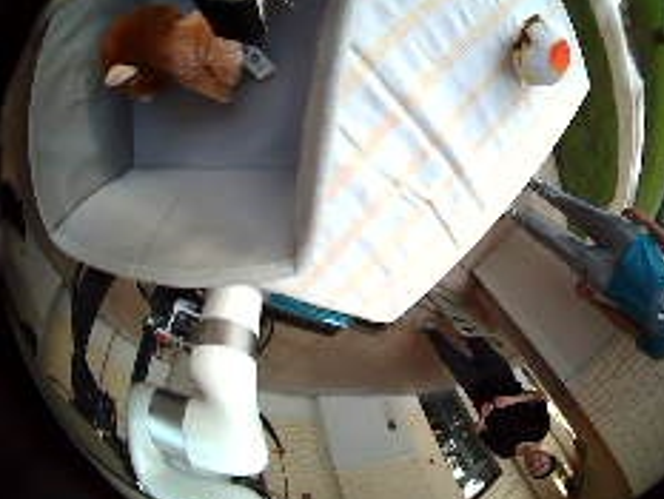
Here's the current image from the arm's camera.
How far does point (417, 243) lie from the point of view of this shot, in m? Format: JSON
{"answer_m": 0.329}

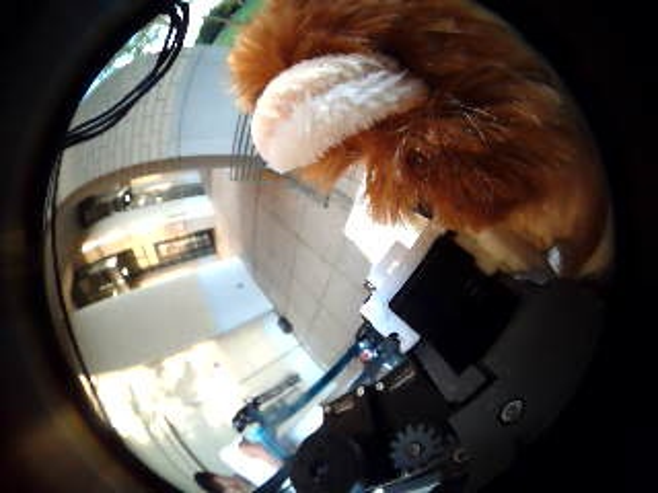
How far does point (221, 284) lie from the point of view of this shot, in m? Format: JSON
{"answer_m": 3.250}

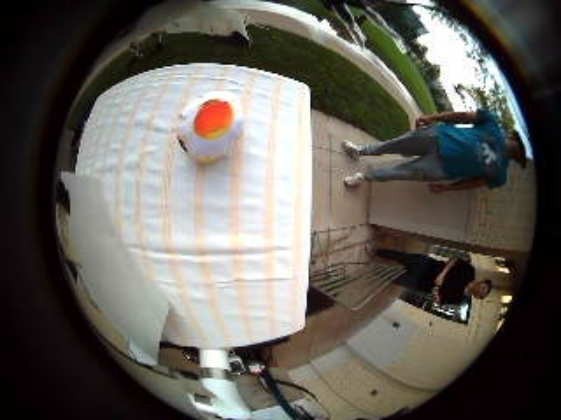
How far does point (249, 139) lie from the point of view of this shot, in m? Format: JSON
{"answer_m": 0.236}

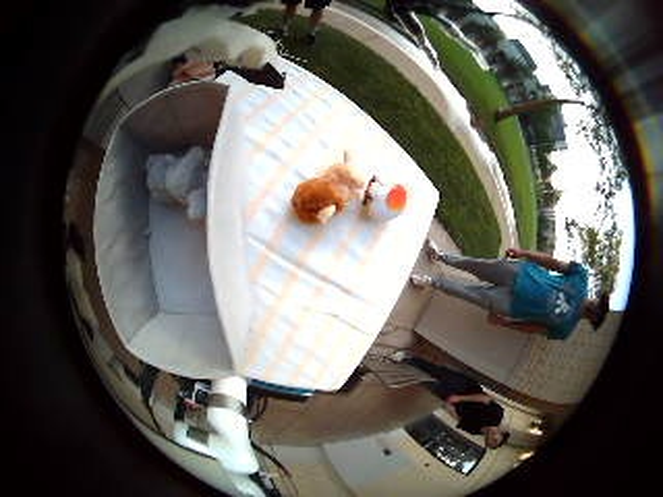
How far does point (247, 245) lie from the point of view of this shot, in m? Format: JSON
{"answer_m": 0.257}

